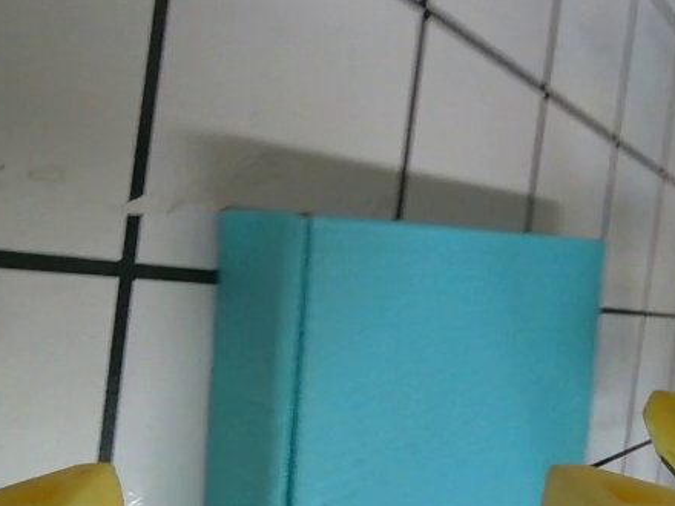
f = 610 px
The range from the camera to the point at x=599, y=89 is 336 millimetres.
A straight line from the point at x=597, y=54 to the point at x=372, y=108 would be 192 millimetres long.
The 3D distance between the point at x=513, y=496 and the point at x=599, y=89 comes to 223 millimetres.
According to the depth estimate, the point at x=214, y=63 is 152 millimetres from the camera.
